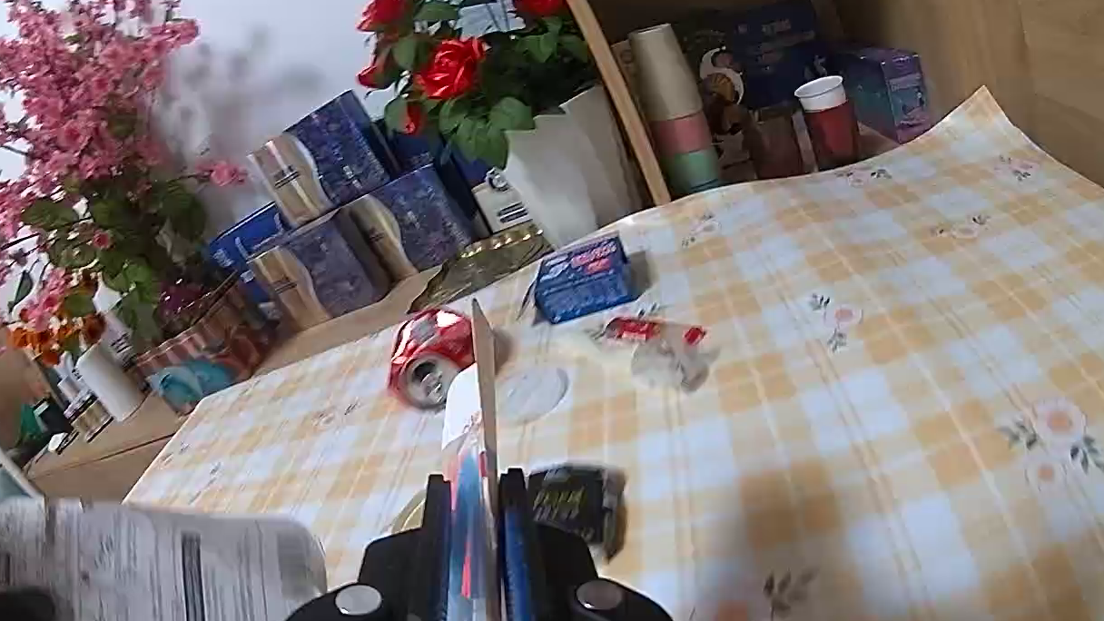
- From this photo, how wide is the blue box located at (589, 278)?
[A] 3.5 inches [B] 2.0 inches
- [A] 3.5 inches
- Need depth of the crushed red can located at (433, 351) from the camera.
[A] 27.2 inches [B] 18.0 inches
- [B] 18.0 inches
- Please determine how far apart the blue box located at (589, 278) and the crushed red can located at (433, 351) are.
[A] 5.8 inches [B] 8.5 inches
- [A] 5.8 inches
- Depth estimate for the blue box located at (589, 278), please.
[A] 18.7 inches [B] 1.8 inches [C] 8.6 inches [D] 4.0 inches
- [A] 18.7 inches
